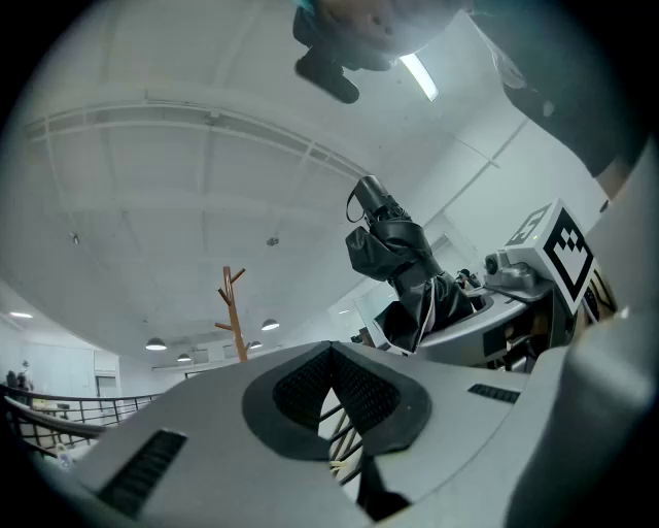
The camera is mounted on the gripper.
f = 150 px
Could you check if the coat rack at x=233, y=309 is closer to the camera than 1 m? Reply YES or NO. YES
Quick one: the point at x=375, y=306 nearer the lens than the point at x=236, y=143? Reply YES or NO. NO
The point at x=305, y=249 and the point at x=426, y=220: which of them is farther from the lens? the point at x=305, y=249
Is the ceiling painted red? No, it's white.
Please determine how far apart the point at x=292, y=243 and the point at x=273, y=154 are. Measure in meters. No need to be exact. around 2.1 m
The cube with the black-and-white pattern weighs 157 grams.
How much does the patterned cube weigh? The patterned cube weighs 157 grams.
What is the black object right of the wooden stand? A folded black umbrella
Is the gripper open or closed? The gripper is open.
